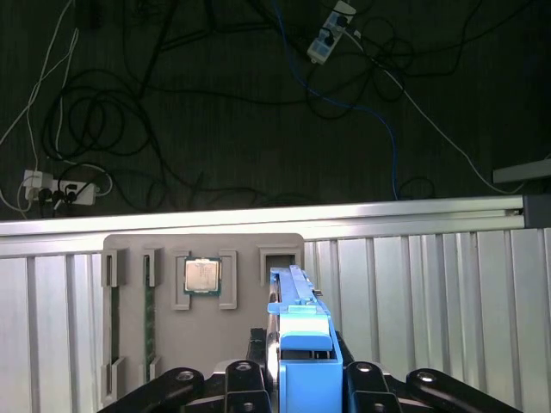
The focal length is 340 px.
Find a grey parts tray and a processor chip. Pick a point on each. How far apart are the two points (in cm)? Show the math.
Grey parts tray: pixel (161, 327), depth ≈ 34.7 cm
Processor chip: pixel (201, 273), depth ≈ 34.1 cm
Gap in the image plane ≈ 7.1 cm
Depth gap = 34.7 - 34.1 = 0.6 cm
Straight-line distance = √(gap in the image plane² + depth gap²) = √(7.1² + 0.6²) = 7.1 cm
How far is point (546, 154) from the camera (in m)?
1.269
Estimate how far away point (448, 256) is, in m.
0.376
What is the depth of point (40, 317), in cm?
35.1
